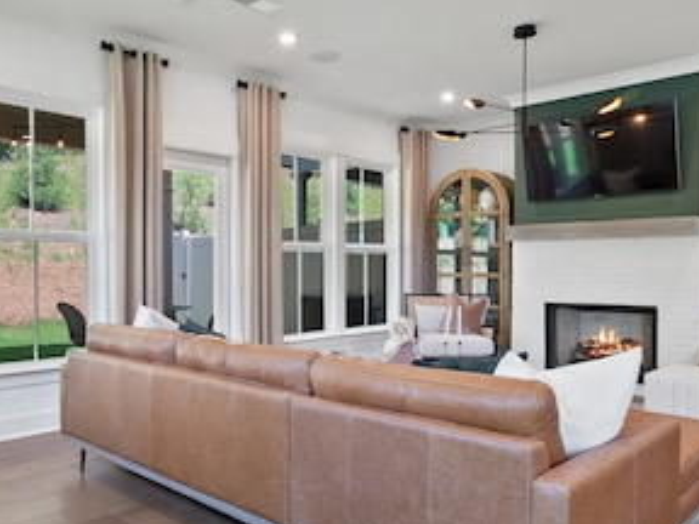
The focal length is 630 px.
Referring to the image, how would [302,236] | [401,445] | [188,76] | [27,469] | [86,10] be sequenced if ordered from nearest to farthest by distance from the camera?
[401,445], [27,469], [86,10], [188,76], [302,236]

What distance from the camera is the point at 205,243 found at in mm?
5491

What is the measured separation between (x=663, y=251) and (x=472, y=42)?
249 centimetres

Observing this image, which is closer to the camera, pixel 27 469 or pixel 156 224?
pixel 27 469

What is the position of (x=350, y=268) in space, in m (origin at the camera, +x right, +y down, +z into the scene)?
(-0.04, 0.07, 7.00)

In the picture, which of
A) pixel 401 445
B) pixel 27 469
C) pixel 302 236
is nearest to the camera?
pixel 401 445

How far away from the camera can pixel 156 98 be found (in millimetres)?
4648

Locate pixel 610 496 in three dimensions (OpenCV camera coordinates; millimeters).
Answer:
(696, 644, 1859)

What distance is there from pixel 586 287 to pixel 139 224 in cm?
416

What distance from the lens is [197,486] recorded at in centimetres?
262

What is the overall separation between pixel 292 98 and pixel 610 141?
2864 millimetres

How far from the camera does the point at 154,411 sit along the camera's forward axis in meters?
2.79

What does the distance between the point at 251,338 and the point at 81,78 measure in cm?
247

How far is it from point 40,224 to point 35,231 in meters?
0.07

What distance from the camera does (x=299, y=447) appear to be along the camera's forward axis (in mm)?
2244

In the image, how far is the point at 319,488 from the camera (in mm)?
2197

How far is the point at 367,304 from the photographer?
721 cm

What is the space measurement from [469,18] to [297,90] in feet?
6.79

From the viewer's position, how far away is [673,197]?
5721 millimetres

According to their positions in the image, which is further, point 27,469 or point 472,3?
point 472,3

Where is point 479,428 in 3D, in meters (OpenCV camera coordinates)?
(0.36, 0.48, 1.90)

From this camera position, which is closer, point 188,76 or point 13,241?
point 13,241

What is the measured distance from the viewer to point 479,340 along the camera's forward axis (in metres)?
5.77
